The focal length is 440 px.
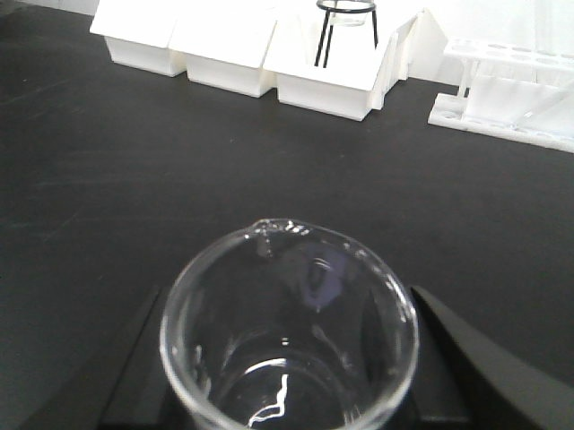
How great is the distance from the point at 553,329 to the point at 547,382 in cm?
29.8

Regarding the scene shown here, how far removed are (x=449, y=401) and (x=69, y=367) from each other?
279mm

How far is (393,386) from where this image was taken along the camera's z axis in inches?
3.30

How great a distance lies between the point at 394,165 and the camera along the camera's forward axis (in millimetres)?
507

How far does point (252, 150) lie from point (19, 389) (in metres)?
0.332

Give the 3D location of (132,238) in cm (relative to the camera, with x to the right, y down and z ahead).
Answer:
(-13.5, 3.5, 39.3)

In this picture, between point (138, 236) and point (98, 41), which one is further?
point (98, 41)

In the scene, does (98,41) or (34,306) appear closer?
(34,306)

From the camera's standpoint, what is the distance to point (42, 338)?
307mm

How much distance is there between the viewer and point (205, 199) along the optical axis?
443 millimetres

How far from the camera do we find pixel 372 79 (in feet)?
1.782

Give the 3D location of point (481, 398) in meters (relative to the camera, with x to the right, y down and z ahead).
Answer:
(0.033, 0.034, 0.075)

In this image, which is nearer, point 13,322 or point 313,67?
point 13,322

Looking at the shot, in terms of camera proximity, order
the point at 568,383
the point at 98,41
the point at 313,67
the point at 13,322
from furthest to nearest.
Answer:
the point at 98,41 > the point at 313,67 > the point at 13,322 > the point at 568,383

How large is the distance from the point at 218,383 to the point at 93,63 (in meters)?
0.772

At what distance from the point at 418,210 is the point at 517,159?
0.569ft

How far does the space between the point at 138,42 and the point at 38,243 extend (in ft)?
1.341

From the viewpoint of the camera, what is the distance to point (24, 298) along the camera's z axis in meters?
0.335

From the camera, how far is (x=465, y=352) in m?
0.083

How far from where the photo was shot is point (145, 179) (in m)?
0.471

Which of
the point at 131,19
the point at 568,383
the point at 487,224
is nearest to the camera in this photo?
the point at 568,383

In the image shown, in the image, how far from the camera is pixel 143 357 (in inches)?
3.39

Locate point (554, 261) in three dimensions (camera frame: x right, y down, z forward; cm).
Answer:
(23.0, 5.3, 38.3)
